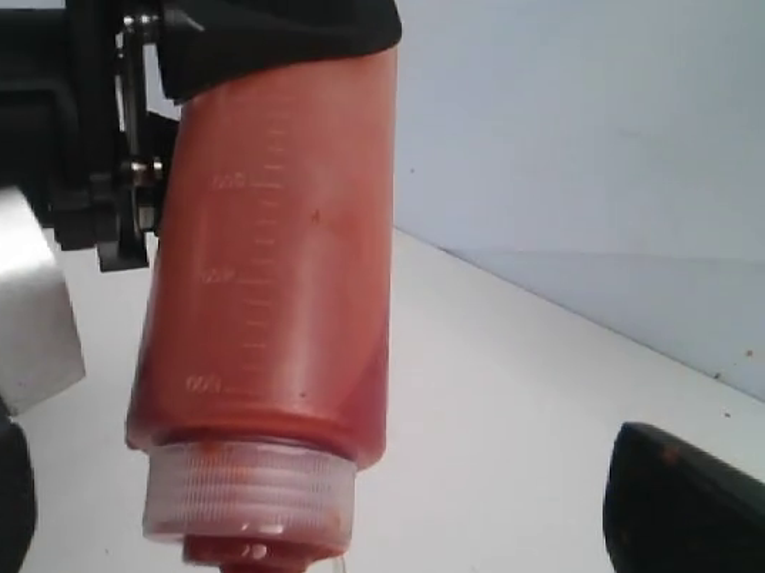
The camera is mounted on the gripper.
Compute the distance along the gripper's forward axis from the finger tips to the bottle at [274, 272]. (Unit: millimeters) -> 41 mm
The bottle at [274, 272] — how much sideways and how much up or down to line up (millimeters)? -> 9 mm to the left, 29 mm up
